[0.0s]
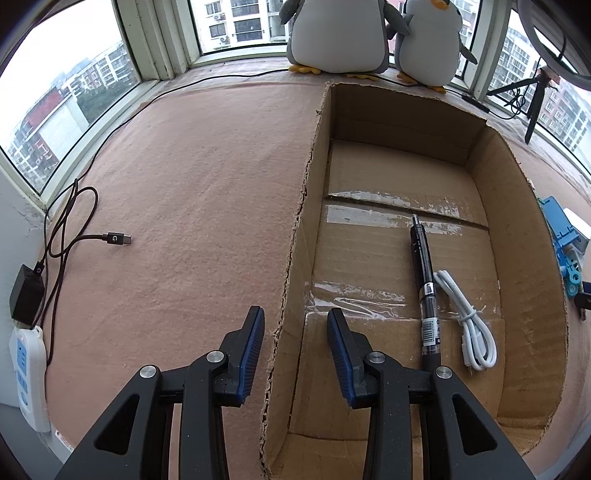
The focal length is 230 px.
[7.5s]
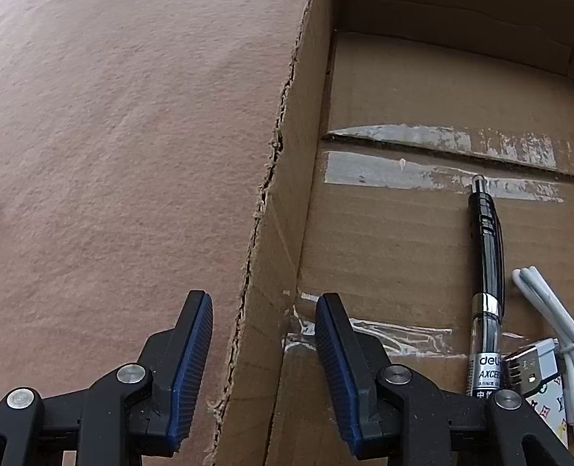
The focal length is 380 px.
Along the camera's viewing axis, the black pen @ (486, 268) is 0.125 meters out.
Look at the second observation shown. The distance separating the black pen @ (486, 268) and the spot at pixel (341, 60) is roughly 0.122 meters.
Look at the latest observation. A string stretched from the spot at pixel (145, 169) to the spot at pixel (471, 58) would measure 0.184 meters.
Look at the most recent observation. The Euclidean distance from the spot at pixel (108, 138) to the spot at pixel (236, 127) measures 0.066 meters.
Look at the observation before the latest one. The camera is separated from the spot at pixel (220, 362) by 0.072 meters.
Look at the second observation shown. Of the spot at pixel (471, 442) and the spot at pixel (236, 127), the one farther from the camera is the spot at pixel (236, 127).
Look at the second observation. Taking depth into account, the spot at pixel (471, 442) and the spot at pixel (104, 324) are 0.133 meters apart.
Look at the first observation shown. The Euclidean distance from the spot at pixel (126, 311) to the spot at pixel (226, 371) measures 0.126 meters.
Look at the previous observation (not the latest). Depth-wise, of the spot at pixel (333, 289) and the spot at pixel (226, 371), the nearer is the spot at pixel (226, 371).
